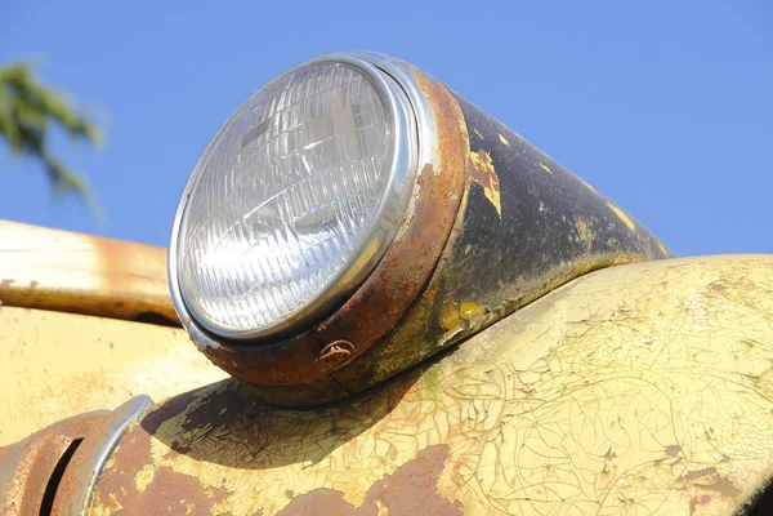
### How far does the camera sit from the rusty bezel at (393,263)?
95.1 cm

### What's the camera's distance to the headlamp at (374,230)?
94.9 cm

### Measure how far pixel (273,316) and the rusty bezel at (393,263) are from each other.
7.9 cm

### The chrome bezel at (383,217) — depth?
94.9 cm

